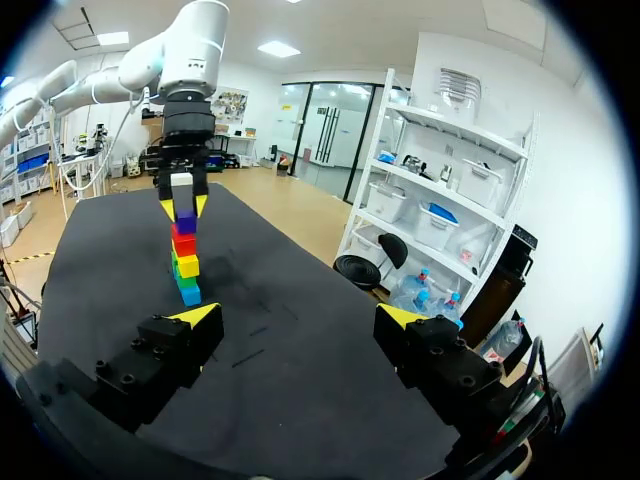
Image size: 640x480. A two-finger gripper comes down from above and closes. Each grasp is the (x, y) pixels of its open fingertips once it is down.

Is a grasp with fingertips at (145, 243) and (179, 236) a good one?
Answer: No

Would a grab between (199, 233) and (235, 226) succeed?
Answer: No

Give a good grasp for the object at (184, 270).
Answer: [[169, 234], [202, 228]]

